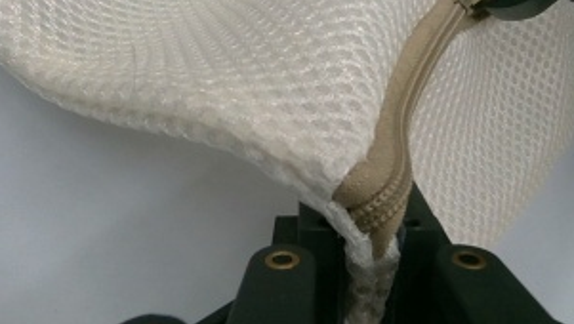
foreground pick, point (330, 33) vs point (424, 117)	point (330, 33)
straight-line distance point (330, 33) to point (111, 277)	0.088 m
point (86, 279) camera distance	0.113 m
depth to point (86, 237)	0.118 m
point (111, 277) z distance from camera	0.115 m
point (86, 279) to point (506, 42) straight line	0.181 m
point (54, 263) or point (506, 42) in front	point (54, 263)
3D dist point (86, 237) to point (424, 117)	0.117 m
